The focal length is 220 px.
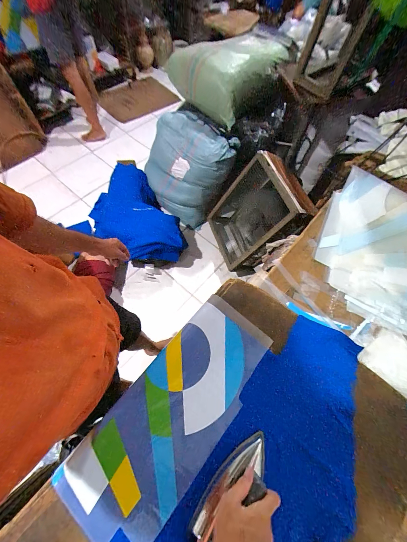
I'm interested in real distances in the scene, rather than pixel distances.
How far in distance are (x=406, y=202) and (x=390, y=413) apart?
0.694 meters

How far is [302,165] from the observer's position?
2059mm

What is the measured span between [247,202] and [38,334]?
1437 millimetres

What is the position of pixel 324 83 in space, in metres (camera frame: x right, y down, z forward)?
(0.664, -1.028, 1.196)

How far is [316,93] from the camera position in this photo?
1.267 metres

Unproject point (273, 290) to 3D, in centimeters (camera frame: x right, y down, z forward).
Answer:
(21.8, 6.0, 68.3)

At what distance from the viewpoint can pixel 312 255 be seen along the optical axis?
2.348 feet

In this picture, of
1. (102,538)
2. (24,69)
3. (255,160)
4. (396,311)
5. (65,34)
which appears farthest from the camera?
(24,69)

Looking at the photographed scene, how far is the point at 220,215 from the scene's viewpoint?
5.210 feet

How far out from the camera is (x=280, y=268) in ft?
2.323

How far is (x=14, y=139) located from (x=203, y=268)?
1.901 metres

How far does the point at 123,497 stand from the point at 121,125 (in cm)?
254.9

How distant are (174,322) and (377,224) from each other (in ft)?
3.832

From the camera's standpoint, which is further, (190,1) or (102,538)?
(190,1)

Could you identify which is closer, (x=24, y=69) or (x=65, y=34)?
(x=65, y=34)

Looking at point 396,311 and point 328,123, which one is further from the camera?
point 328,123

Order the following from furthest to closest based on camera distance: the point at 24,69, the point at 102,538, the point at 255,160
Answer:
the point at 24,69 → the point at 255,160 → the point at 102,538

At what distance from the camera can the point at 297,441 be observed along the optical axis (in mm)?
487

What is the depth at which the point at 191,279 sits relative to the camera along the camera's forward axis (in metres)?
1.565

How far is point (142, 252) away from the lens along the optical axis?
1.305m

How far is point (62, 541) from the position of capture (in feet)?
1.313

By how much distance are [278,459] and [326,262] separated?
21.57 inches

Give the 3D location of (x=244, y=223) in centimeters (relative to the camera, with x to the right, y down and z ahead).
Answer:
(30.4, -34.9, 160.4)
